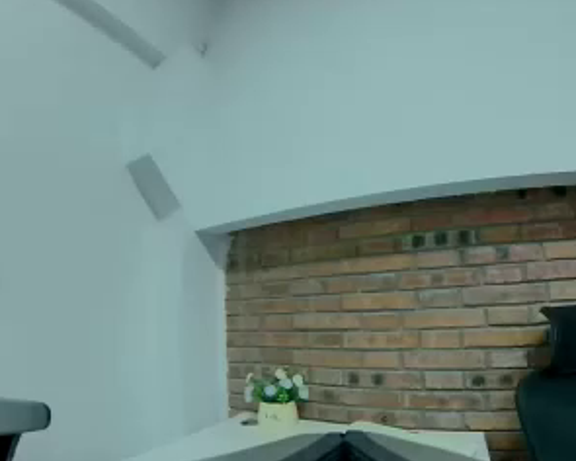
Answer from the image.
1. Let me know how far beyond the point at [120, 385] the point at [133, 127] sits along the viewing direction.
about 282 millimetres
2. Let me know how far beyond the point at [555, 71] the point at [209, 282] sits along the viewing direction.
about 505 millimetres
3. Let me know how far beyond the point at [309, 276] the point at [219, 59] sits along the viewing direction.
about 332 millimetres
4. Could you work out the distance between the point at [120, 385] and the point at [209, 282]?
about 468 millimetres
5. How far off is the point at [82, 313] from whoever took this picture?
about 714 millimetres
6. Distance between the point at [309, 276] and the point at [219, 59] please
about 1048 millimetres
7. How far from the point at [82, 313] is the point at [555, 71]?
about 1424 millimetres
